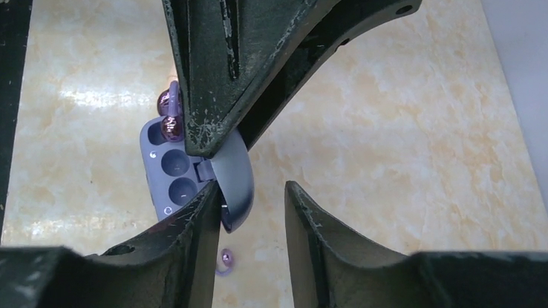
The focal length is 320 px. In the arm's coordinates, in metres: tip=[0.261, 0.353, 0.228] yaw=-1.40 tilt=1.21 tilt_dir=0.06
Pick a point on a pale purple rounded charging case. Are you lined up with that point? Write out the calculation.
Pale purple rounded charging case: pixel (179, 173)
Going straight down, the gripper lands at: (196, 225)
Error right in the picture ≈ -0.034 m
Error up in the picture ≈ 0.006 m
Picture right, in the arm's axes = (cos(yaw), sin(yaw)) = (cos(-1.40), sin(-1.40)) = (0.170, -0.985)
Picture up, in the arm's axes = (-sin(yaw), cos(yaw)) = (0.985, 0.170)
Move = error right * picture right + error up * picture up = -0.034 * (0.170, -0.985) + 0.006 * (0.985, 0.170) = (0.000, 0.035) m
New position = tip + move = (0.261, 0.353) + (0.000, 0.035) = (0.261, 0.388) m
Length of the move = sqrt(0.000^2 + 0.035^2) = 0.035 m
Lined up (within 0.02 m)? 0.035 >= 0.02, so no
